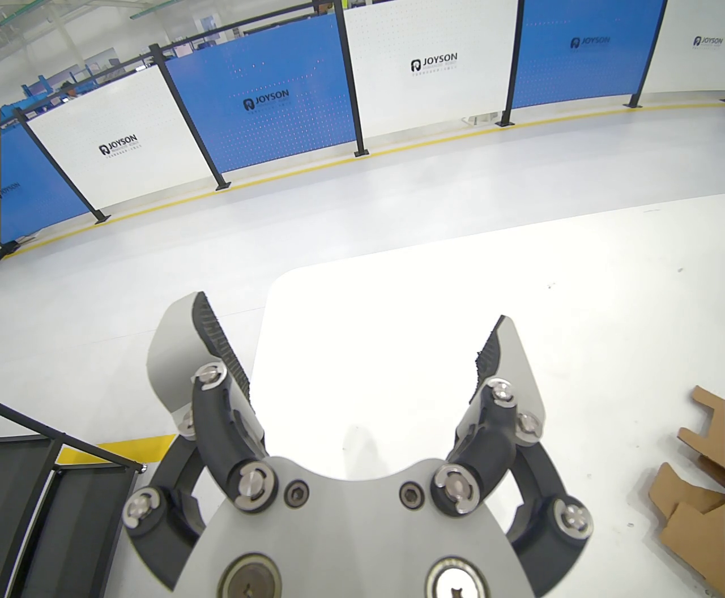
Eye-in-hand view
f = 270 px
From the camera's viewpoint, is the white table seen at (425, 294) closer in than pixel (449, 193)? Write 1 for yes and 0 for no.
1
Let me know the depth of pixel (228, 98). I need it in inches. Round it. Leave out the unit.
86
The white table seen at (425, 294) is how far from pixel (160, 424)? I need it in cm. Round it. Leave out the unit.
127
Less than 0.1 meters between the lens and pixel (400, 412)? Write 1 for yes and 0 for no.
0
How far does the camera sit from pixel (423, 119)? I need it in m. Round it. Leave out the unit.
2.49
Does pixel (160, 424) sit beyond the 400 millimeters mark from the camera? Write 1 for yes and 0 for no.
1
